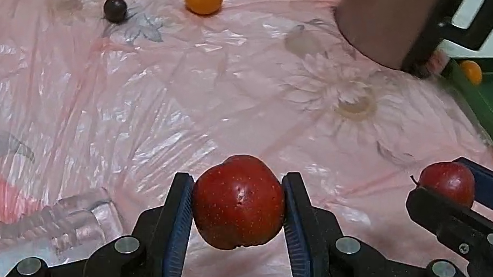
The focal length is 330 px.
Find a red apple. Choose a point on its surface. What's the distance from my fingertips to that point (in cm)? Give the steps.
Where the fingertips would meet: pixel (233, 183), depth ~ 13.1 cm
Red apple: pixel (238, 201), depth ~ 9.9 cm
Forward = object depth - fingertip depth = 9.9 - 13.1 = -3.2 cm
Right of the fingertips ~ 0.2 cm
Down from the fingertips ~ -0.3 cm
Straight-line distance = sqrt(forward**2 + right**2 + down**2) = sqrt((-3.2)**2 + 0.2**2 + (-0.3)**2) = 3.2 cm
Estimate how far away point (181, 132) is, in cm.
25.4
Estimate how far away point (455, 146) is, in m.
0.28
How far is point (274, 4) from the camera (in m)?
0.39
